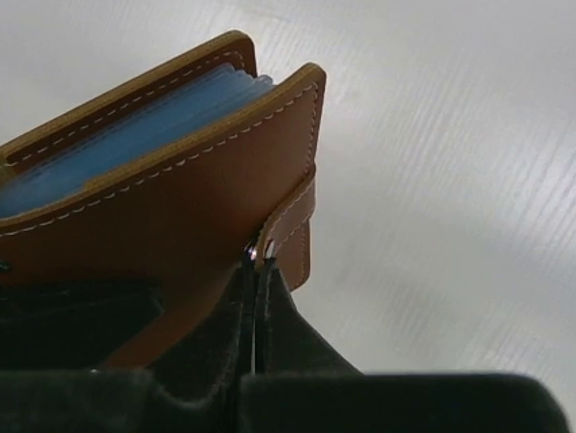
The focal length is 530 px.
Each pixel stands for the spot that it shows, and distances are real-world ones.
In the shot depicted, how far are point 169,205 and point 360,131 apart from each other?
226 millimetres

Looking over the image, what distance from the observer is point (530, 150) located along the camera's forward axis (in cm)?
30.2

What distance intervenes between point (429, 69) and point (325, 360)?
0.262m

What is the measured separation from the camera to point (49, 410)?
3.3 cm

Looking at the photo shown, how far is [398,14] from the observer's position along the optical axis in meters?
0.310

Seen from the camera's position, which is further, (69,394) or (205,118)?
(205,118)

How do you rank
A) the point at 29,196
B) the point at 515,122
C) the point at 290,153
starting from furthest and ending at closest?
1. the point at 515,122
2. the point at 290,153
3. the point at 29,196

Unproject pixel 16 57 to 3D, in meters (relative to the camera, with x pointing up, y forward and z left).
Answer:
(0.111, 0.364, 0.189)

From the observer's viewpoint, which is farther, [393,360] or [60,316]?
[393,360]

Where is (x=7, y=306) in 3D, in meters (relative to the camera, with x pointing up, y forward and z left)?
(-0.018, 0.107, 0.057)

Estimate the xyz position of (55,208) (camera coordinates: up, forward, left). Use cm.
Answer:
(0.1, 9.7, 4.3)

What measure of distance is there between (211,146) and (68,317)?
0.050 meters

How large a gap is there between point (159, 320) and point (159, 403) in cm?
10.9

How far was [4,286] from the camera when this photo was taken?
0.361 feet

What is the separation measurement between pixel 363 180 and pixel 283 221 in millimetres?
189

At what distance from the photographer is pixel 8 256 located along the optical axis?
0.101m

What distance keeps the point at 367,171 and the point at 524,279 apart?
11.1cm

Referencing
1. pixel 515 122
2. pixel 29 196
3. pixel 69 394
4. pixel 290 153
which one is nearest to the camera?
pixel 69 394

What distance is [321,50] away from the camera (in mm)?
321

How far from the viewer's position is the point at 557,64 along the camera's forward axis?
0.969 ft

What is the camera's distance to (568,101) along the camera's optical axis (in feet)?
0.971

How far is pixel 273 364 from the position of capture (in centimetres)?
8.1

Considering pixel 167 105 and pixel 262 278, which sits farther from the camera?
pixel 262 278
